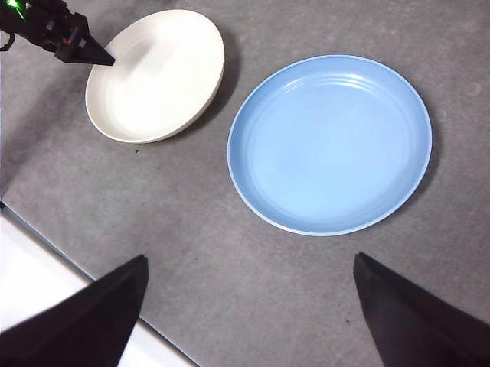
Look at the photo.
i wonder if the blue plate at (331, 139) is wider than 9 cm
yes

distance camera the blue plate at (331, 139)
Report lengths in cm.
36.5 cm

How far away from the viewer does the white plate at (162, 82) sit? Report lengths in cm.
46.0 cm

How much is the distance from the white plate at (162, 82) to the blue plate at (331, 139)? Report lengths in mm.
240 mm

